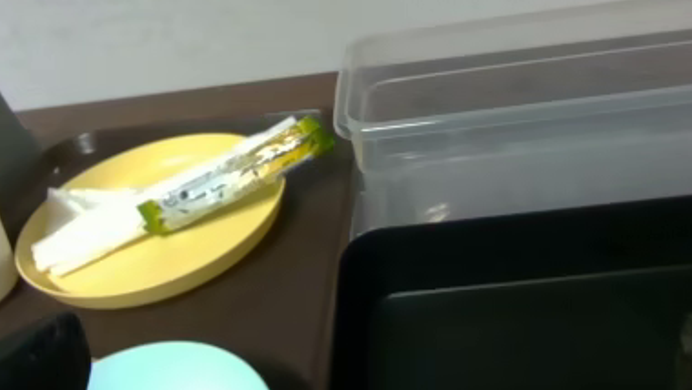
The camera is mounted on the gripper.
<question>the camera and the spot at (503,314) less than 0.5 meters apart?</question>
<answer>yes</answer>
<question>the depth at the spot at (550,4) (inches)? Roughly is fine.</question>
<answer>about 22 inches</answer>
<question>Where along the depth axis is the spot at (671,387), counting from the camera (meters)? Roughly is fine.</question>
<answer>about 0.26 meters</answer>
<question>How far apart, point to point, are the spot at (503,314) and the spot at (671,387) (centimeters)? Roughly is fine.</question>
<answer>about 8 centimeters</answer>
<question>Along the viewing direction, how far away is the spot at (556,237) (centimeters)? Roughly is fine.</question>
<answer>about 32 centimeters</answer>
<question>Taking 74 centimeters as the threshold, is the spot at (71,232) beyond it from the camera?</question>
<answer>no</answer>
